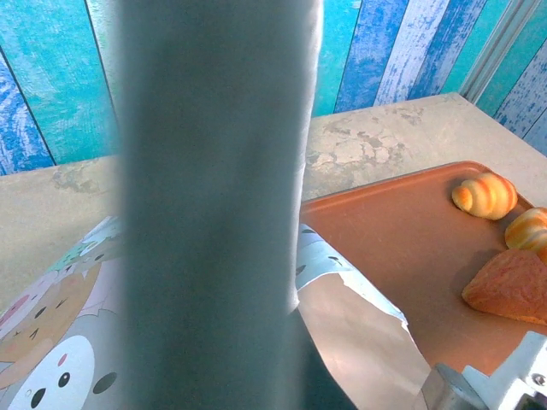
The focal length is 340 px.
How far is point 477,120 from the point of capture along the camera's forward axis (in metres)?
0.666

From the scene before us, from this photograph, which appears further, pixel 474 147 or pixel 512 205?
pixel 474 147

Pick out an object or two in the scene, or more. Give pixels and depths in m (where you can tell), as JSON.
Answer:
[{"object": "tray", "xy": [392, 239], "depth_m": 0.431}, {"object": "ridged golden bun", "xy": [485, 195], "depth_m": 0.456}, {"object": "broad blurred grey band", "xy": [214, 205]}, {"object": "paper bag", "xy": [61, 334]}]

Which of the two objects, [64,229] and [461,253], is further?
[461,253]

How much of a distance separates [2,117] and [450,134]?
69.5 cm

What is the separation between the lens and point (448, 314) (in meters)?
0.368

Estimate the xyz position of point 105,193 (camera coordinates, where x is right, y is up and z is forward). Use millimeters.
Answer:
(-220, 16, 431)

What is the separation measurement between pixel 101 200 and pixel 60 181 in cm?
6.7

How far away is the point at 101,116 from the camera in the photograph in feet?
1.485

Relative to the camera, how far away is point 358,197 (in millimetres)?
474

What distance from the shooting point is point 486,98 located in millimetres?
747

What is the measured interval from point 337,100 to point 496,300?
417 millimetres

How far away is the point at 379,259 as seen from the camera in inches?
16.05

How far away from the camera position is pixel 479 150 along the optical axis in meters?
0.595

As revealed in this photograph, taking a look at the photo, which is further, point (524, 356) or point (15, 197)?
point (15, 197)

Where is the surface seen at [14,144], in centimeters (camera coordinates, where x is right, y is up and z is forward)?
(-33.9, 7.9, 42.8)

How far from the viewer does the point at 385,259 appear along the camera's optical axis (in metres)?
0.409

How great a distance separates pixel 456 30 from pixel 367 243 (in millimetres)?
489
